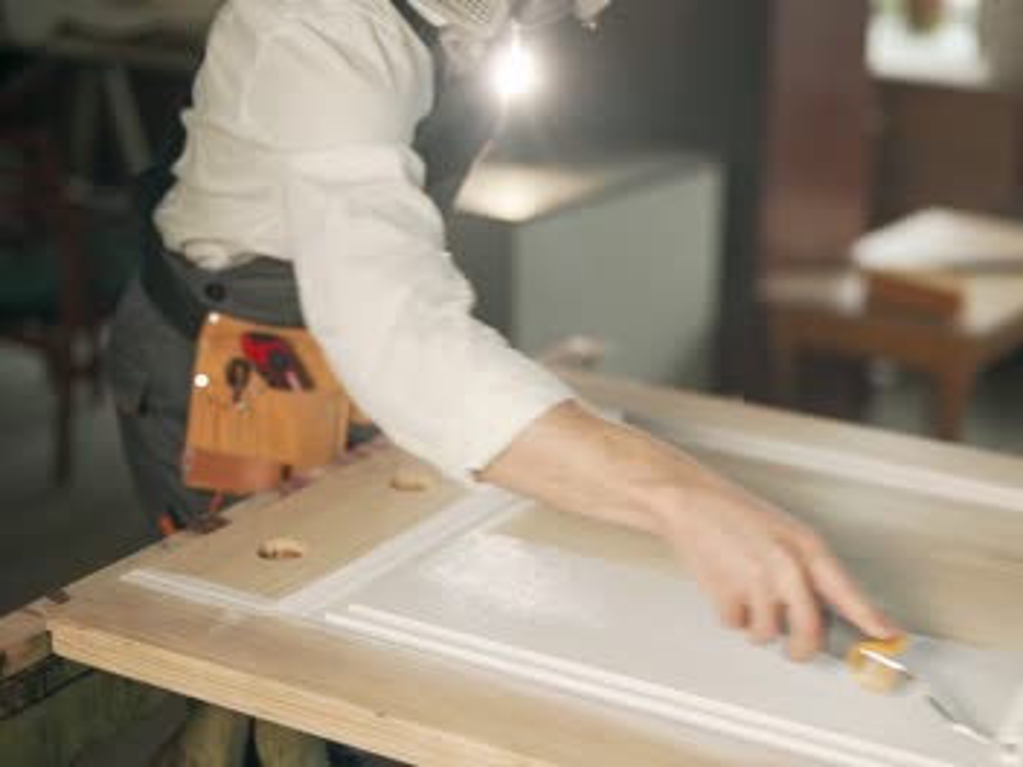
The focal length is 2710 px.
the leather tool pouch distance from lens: 288 cm.
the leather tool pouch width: 19 cm.
